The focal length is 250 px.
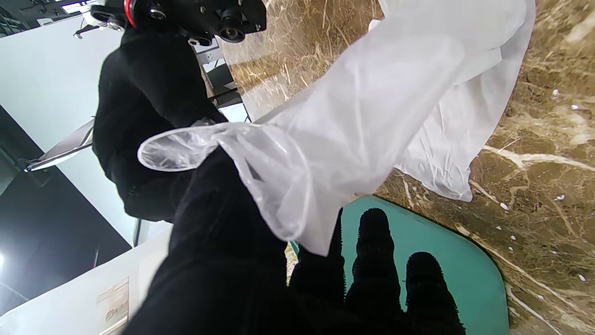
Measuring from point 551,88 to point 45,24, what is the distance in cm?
333.2

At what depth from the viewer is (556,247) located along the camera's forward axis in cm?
18.9

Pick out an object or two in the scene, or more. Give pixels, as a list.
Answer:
- thin cuff (261,172)

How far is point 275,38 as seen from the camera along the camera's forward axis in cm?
42.1

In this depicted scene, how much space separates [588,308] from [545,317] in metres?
0.049

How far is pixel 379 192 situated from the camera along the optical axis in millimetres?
368

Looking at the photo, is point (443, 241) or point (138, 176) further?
point (443, 241)

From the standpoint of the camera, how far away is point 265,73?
1.738 feet

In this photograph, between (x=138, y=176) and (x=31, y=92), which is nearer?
(x=138, y=176)

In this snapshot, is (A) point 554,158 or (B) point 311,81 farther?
(B) point 311,81

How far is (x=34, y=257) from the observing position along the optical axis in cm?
235.3

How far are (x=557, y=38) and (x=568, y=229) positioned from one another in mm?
130

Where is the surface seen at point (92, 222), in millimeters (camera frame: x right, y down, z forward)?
(-2295, 560, 2768)

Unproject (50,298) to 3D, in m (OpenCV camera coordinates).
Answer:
(-0.926, 0.468, 0.922)

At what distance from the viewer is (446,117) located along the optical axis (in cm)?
21.7

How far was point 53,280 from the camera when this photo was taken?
235.0cm

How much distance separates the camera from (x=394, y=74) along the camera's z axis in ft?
0.341

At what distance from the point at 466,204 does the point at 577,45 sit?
0.501ft
